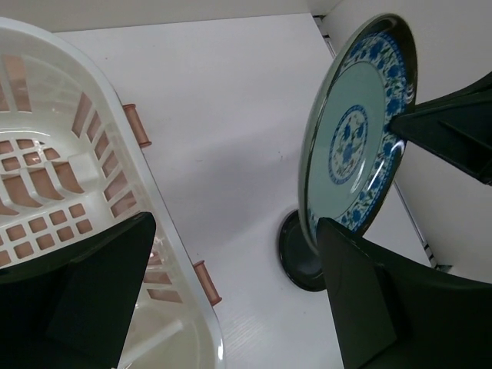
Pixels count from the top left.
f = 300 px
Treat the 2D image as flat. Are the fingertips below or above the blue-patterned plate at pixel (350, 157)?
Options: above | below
below
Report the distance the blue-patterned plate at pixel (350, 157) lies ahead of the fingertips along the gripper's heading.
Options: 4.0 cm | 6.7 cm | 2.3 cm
6.7 cm
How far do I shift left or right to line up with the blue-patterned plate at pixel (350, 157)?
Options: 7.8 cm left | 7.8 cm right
7.8 cm right
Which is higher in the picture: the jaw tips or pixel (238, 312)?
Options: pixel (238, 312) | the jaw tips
the jaw tips
